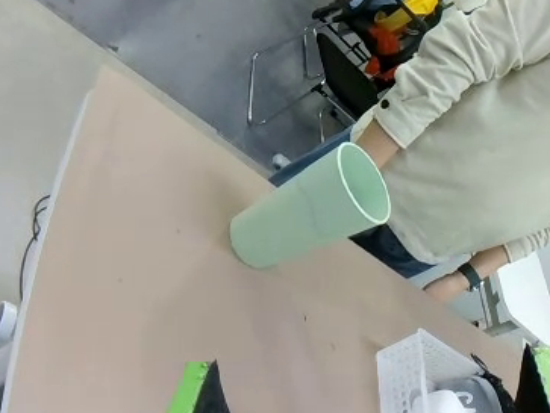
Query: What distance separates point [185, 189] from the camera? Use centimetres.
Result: 57 centimetres.
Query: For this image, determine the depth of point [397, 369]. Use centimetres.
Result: 68 centimetres.
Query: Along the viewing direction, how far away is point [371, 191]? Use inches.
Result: 22 inches.
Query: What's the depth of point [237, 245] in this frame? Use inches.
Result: 23 inches.
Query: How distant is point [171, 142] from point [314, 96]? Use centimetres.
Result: 250 centimetres.
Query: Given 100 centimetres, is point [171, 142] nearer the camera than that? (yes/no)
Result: Yes.
